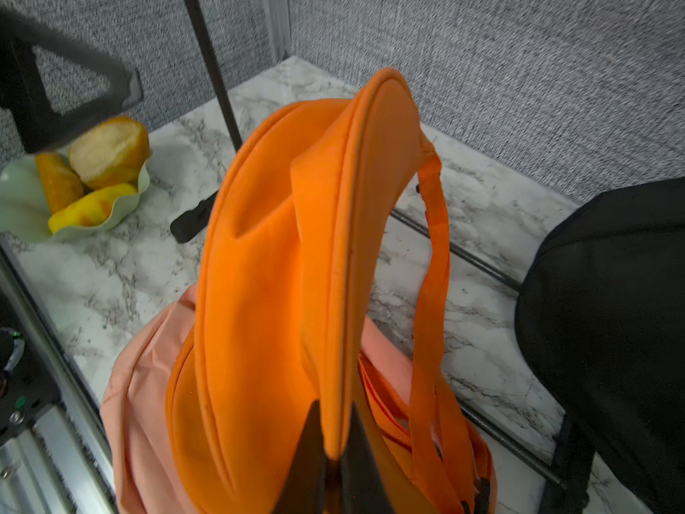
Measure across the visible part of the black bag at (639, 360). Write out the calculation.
True size ≈ 28.6 cm
Opposite edges: (639, 185), (639, 497)
Apparent size = 497 - 185 = 312 px
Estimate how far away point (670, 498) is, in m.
0.263
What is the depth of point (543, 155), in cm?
54.8
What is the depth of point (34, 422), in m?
0.342
